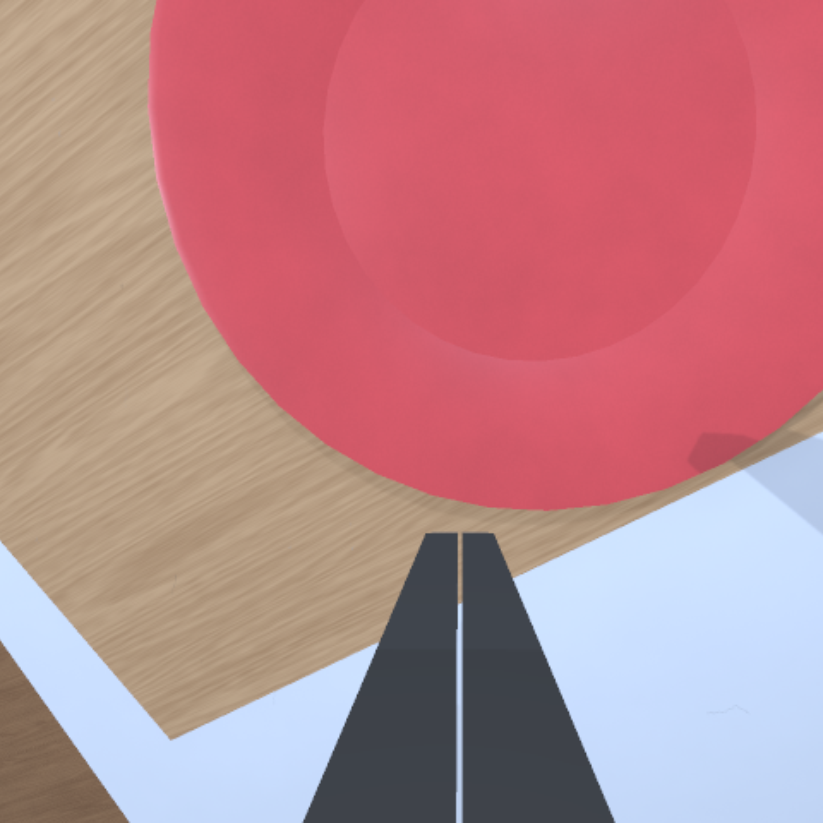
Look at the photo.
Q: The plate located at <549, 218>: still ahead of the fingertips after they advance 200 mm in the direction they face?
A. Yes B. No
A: B
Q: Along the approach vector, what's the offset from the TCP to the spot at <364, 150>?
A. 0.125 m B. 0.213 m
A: A
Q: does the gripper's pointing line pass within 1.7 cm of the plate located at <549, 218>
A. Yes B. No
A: B
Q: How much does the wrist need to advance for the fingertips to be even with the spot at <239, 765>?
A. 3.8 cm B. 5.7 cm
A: B
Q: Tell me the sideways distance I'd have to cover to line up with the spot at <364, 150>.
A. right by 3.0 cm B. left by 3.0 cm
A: B
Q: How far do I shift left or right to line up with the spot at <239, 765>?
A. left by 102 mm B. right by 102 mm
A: A
